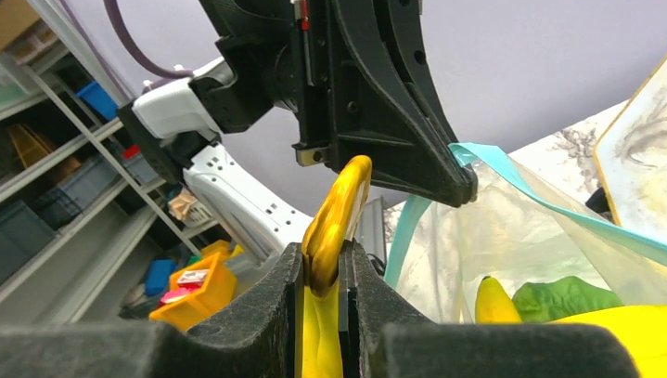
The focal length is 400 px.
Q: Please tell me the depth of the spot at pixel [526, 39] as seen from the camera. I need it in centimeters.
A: That's 65.3 centimeters.
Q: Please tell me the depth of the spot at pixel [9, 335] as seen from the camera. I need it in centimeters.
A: That's 3.4 centimeters.
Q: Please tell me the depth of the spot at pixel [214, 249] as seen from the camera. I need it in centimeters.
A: That's 255.0 centimeters.
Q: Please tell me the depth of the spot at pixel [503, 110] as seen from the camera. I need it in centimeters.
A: That's 71.2 centimeters.
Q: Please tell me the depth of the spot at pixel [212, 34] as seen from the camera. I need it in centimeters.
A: That's 68.5 centimeters.
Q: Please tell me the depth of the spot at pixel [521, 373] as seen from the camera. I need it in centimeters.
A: That's 3.1 centimeters.
